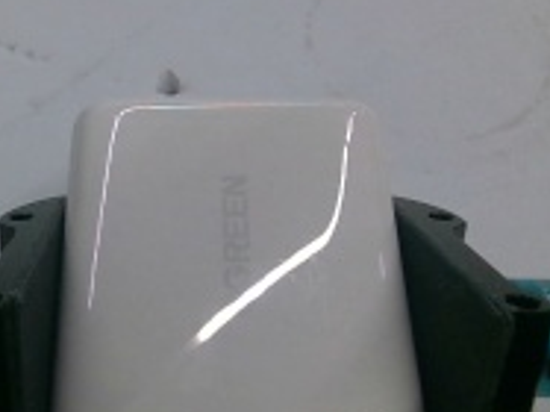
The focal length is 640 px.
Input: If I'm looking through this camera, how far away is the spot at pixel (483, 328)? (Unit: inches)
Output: ~2.7 inches
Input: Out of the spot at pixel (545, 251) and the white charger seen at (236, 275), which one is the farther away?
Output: the spot at pixel (545, 251)
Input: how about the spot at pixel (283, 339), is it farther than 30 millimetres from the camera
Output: yep
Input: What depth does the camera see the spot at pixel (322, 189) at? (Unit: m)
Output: ~0.084 metres
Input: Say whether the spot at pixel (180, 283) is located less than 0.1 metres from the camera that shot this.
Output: yep
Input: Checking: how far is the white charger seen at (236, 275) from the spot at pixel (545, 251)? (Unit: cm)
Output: ~7.0 centimetres
